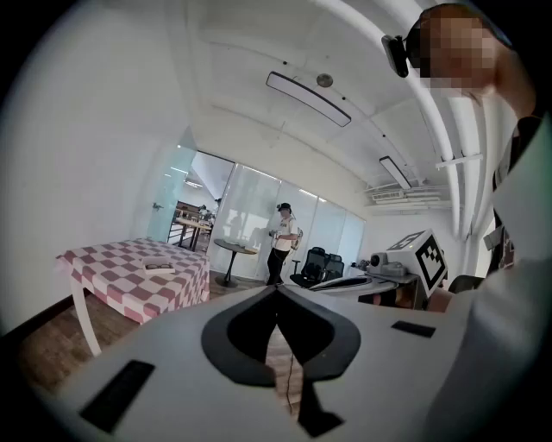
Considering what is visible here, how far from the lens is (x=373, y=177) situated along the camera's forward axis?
329.1 centimetres

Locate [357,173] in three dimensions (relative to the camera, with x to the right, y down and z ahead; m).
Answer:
(2.540, -1.432, 3.509)

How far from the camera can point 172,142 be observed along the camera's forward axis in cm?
147.1

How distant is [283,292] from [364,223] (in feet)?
16.220

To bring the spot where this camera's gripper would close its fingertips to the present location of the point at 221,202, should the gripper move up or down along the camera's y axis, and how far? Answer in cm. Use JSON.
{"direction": "up", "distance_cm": 43.3}

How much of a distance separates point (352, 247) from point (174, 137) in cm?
508.3

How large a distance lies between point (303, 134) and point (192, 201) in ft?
10.454

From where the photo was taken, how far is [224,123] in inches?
97.25

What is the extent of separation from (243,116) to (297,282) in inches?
150.44

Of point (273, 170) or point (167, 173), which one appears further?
point (273, 170)

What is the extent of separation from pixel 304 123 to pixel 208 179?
248.6 centimetres

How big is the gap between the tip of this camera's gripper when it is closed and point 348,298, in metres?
0.078

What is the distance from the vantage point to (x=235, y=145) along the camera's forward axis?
2.602 meters

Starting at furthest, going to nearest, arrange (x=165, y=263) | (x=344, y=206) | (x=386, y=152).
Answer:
(x=344, y=206), (x=386, y=152), (x=165, y=263)

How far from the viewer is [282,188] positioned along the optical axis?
305.8cm

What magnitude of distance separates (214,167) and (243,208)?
116.1 centimetres

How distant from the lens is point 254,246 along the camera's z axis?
113.26 inches

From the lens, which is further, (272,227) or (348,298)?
(272,227)

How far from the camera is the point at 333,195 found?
347.9cm

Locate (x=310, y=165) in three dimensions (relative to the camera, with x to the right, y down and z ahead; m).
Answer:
(0.912, -1.444, 3.205)

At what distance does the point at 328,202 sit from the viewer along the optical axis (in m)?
3.472

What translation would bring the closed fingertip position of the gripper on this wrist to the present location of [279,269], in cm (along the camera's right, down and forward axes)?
(6.3, 91.1, 231.8)

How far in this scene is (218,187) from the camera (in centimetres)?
274.4

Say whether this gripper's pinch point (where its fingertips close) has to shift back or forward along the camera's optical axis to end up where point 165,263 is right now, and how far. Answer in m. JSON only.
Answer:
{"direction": "forward", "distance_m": 0.458}

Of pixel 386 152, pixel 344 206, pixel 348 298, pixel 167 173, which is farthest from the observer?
pixel 344 206

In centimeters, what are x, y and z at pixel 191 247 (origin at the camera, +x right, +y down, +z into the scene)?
(-237.1, 77.4, 329.0)
